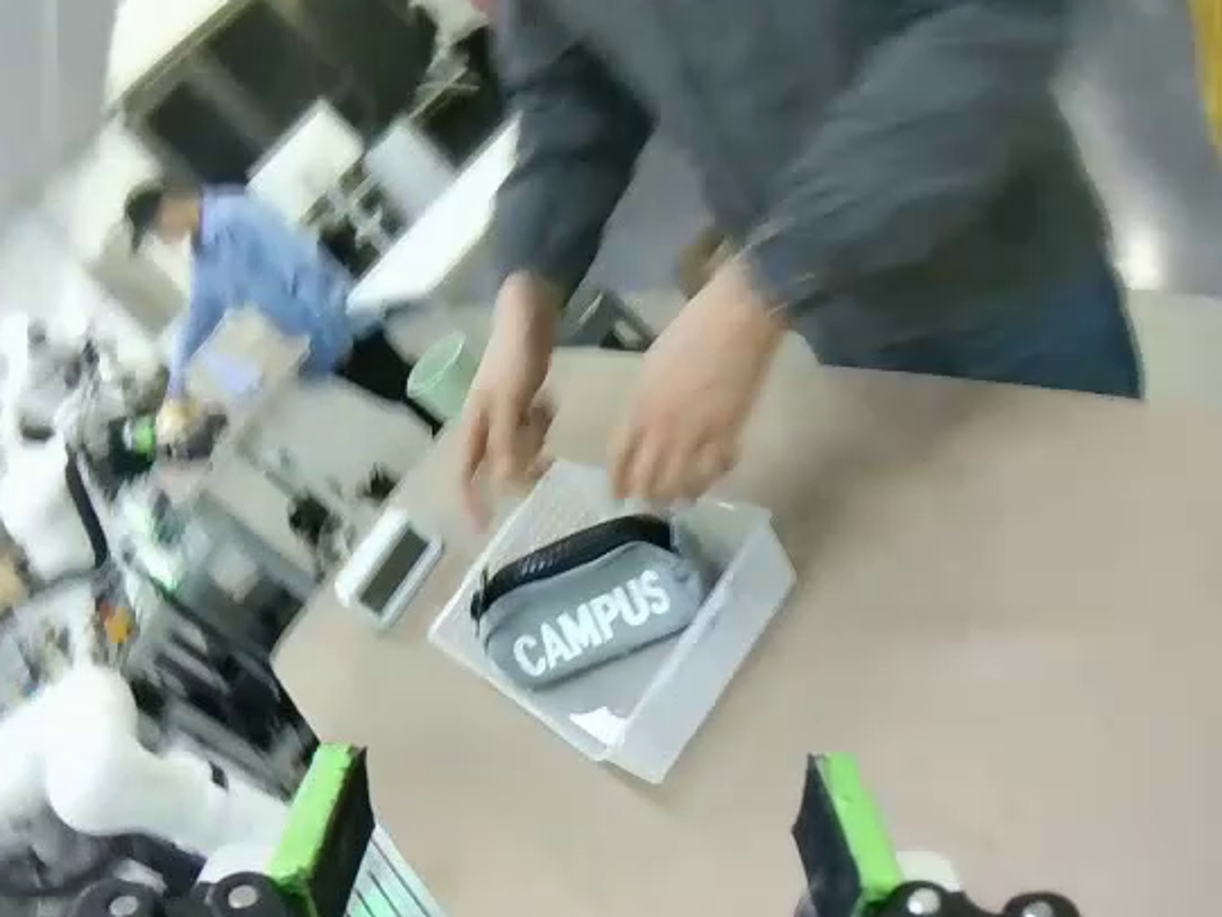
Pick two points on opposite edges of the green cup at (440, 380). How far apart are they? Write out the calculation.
True span ≈ 10.0 cm
Endpoints: (426, 409), (463, 334)
Span in pixels = √((463 - 426)² + (409 - 334)²) = 84 px
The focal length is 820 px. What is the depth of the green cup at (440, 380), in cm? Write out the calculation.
Distance = focal length × true span / span in pixels = 820 × 10.0 / 84 = 97.6 cm
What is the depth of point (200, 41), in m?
4.477
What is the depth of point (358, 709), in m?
0.903
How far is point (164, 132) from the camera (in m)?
4.639
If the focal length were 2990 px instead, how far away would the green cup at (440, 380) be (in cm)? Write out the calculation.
Distance = focal length × true span / span in pixels = 2990 × 10.0 / 84 = 356.0 cm
